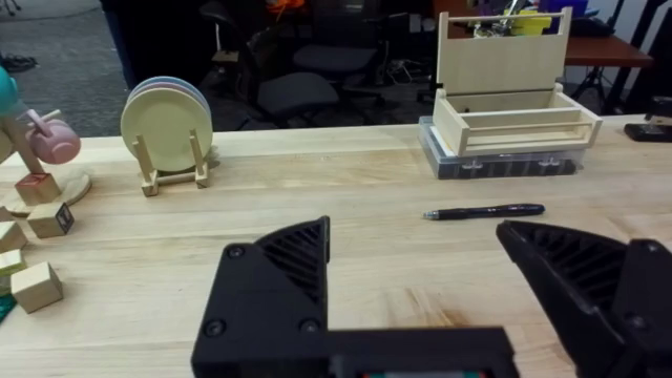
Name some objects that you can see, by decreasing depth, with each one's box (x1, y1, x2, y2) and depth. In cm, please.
1. black office chair: [293, 0, 384, 106], 221.3 cm
2. black office chair: [200, 1, 339, 128], 168.2 cm
3. black stapler: [624, 97, 672, 143], 56.8 cm
4. wooden toolbox: [434, 8, 602, 156], 56.4 cm
5. round toy plate: [121, 88, 213, 172], 50.2 cm
6. wooden cup stand: [132, 129, 210, 196], 49.5 cm
7. round toy plate: [2, 170, 91, 217], 49.1 cm
8. wooden cup stand: [0, 110, 91, 216], 48.7 cm
9. wooden block: [15, 173, 61, 206], 44.6 cm
10. pink toy cup: [26, 109, 81, 165], 44.2 cm
11. black pen: [423, 204, 545, 220], 43.5 cm
12. wooden block: [27, 203, 75, 238], 41.8 cm
13. wooden block: [10, 262, 63, 313], 34.6 cm

